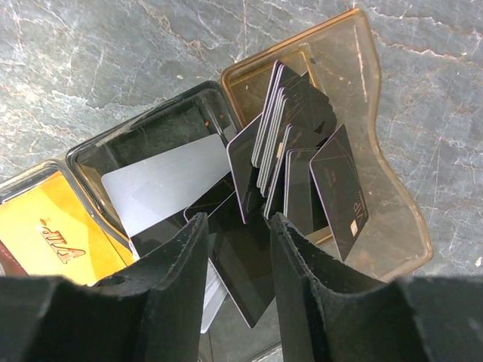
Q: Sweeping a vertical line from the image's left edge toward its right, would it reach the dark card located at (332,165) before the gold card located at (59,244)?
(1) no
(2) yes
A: 1
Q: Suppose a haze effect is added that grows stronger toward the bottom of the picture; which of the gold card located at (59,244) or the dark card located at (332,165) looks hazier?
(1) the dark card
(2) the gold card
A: 2
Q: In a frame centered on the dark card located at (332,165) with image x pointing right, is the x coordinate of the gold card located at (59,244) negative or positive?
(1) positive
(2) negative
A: 2
